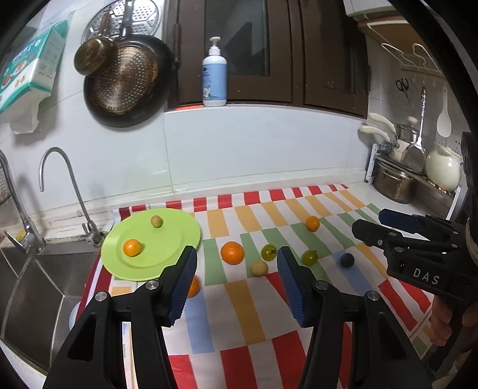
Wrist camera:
How wide should I open the fingers to get around the small round orange fruit @ (231, 251) in centimetres? Answer in JSON.
Answer: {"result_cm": 3.8}
Where along the depth axis is the green plate, counting from the camera in centimetres? Answer in JSON.
Answer: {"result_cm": 34.1}
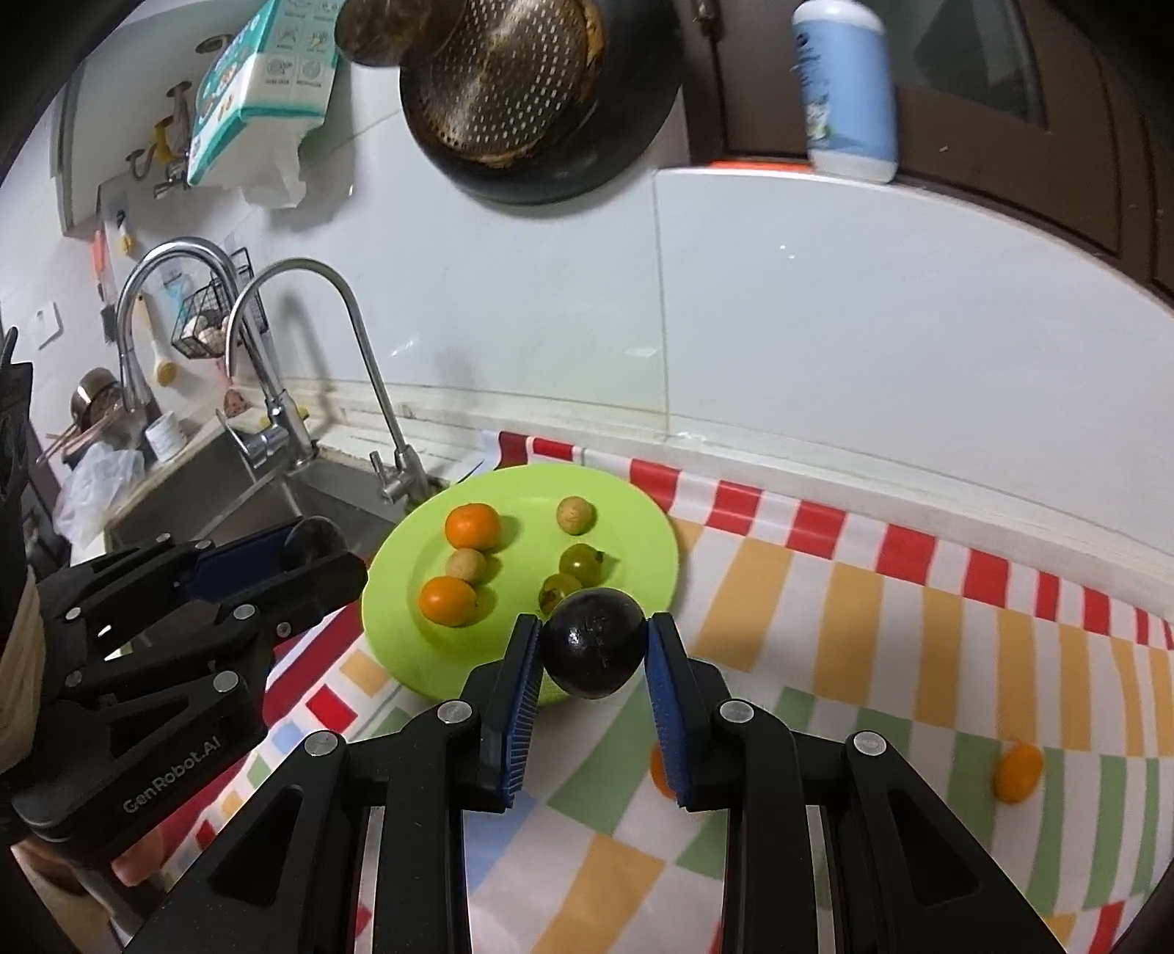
How wide should I open the fingers to get around the dark fruit @ (593, 641) in centimetres? Answer in JSON.
Answer: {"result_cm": 2.6}
Where along the depth axis is the dark fruit @ (593, 641), counting from the camera in centimetres? Answer in JSON.
Answer: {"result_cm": 10.8}
